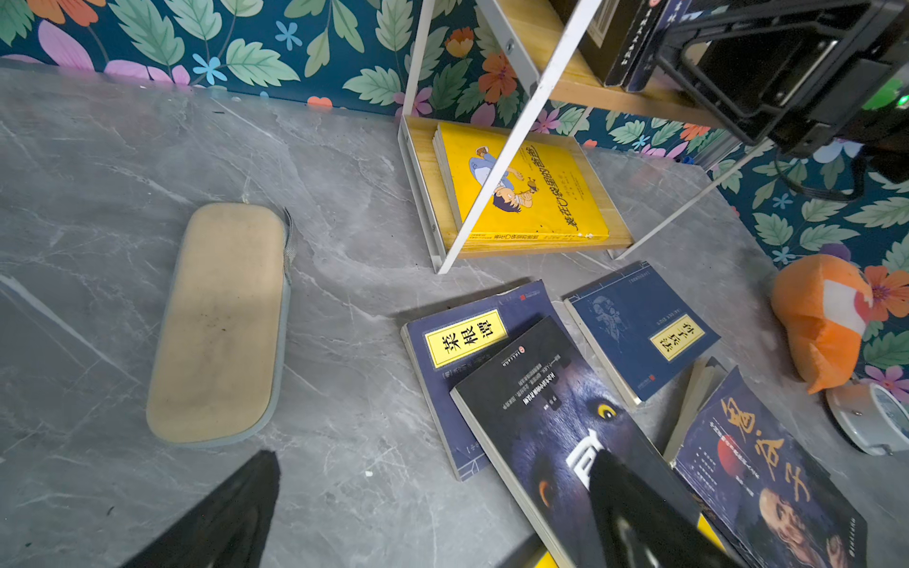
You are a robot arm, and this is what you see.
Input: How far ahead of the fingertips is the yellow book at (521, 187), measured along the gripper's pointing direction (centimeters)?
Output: 34 cm
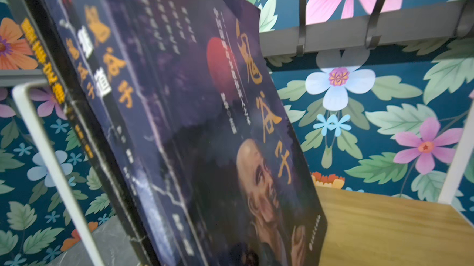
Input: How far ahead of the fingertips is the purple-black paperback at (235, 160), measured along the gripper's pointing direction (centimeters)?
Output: 3 cm
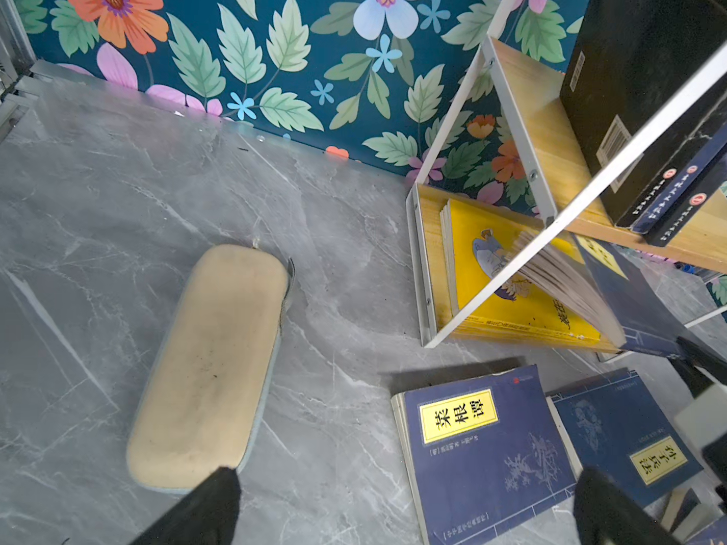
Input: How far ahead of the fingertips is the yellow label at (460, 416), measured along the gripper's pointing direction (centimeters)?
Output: 18 cm
